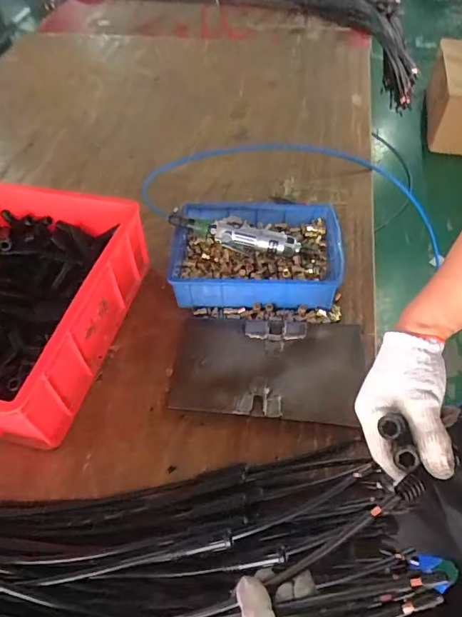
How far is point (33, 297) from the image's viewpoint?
0.78 metres

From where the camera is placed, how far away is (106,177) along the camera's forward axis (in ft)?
3.89

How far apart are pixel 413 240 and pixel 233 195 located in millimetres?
1257

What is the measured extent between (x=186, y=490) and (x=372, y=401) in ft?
0.92

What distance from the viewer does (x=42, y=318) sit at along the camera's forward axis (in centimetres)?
74.7

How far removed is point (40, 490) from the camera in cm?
61.5

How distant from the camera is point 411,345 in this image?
16.68 inches

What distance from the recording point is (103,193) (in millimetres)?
1191

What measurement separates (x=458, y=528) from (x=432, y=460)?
20.4 cm

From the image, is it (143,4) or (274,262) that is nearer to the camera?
(274,262)

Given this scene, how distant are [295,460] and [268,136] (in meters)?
0.93

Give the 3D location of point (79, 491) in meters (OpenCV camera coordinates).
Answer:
(-0.210, 0.253, 0.609)

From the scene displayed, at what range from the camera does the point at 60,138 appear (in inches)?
47.80

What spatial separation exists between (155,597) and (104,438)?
0.24 m

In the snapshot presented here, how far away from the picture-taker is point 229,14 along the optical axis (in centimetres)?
176.1

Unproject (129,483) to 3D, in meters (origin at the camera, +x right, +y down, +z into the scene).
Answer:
(-0.141, 0.243, 0.612)

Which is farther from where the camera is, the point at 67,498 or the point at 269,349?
the point at 269,349

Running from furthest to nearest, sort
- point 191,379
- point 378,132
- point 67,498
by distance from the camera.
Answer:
point 378,132 → point 191,379 → point 67,498

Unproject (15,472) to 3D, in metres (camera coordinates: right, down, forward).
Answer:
(-0.310, 0.236, 0.633)

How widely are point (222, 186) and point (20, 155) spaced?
58.9 centimetres

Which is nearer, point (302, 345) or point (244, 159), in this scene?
point (302, 345)

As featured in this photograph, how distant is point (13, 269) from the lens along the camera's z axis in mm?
798

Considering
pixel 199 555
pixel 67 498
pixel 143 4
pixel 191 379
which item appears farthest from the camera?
pixel 143 4
